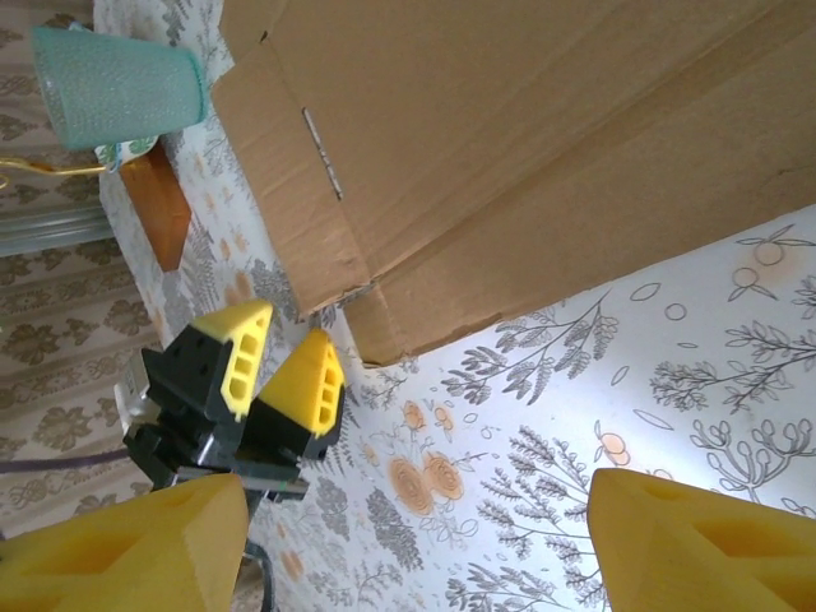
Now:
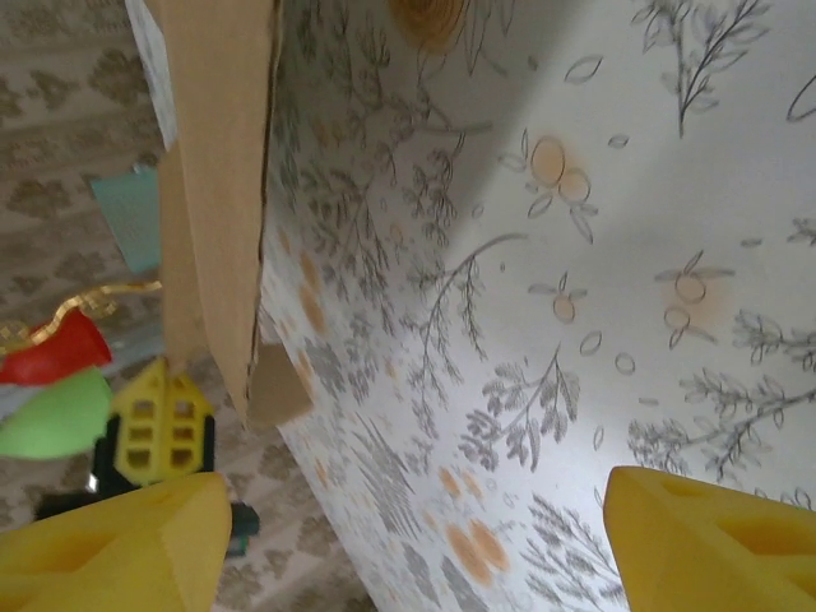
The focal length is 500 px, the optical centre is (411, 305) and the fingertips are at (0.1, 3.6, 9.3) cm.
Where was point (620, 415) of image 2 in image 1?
[652, 356]
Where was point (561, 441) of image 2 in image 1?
[575, 377]
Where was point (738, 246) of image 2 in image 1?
out of view
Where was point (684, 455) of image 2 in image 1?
[706, 392]
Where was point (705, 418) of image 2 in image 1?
[738, 361]
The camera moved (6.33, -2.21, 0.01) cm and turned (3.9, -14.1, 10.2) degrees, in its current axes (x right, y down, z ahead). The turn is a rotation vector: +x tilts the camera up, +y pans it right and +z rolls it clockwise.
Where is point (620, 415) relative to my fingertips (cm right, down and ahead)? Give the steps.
Same point in image 1: (652, 356)
Lens distortion: small
With the camera's turn undone = (652, 356) rotated by (-3.9, 14.1, -10.2) degrees = (840, 339)
Parallax in x = 840 - 620 = 220 px
Pixels from centre = 840 - 411 = 429 px
Depth = (focal length * move right - pixels from centre * move ahead) / parallax = (500 * 6.33 - 429 * 0.01) / 220 = (3165 - 4.29) / 220 = 3160.71 / 220 = 14.4 cm
Right of the camera = (x - centre x) * depth / focal length = (620 - 411) * 14.4 / 500 = 6.0 cm
Down from the camera = (y - centre y) * depth / focal length = (415 - 305) * 14.4 / 500 = 3.2 cm
From the fingertips = (right, down, depth) - fingertips = (6.0, 3.2, 14.4) - (0.1, 3.6, 9.3) = (5.9, -0.4, 5.1) cm
Would closing now pinch that exact spot? no
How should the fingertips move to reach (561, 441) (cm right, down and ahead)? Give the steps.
Same point in image 1: (575, 377)
Lens distortion: small
With the camera's turn undone = (575, 377) rotated by (-3.9, 14.1, -10.2) degrees = (744, 377)
Parallax in x = 744 - 561 = 183 px
Pixels from centre = 744 - 411 = 333 px
Depth = (focal length * move right - pixels from centre * move ahead) / parallax = (500 * 6.33 - 333 * 0.01) / 183 = (3165 - 3.33) / 183 = 3161.67 / 183 = 17.3 cm
Right of the camera = (x - centre x) * depth / focal length = (561 - 411) * 17.3 / 500 = 5.2 cm
Down from the camera = (y - centre y) * depth / focal length = (441 - 305) * 17.3 / 500 = 4.7 cm
From the fingertips = (right, down, depth) - fingertips = (5.2, 4.7, 17.3) - (0.1, 3.6, 9.3) = (5.1, 1.1, 8.0) cm
Would closing now pinch that exact spot? no
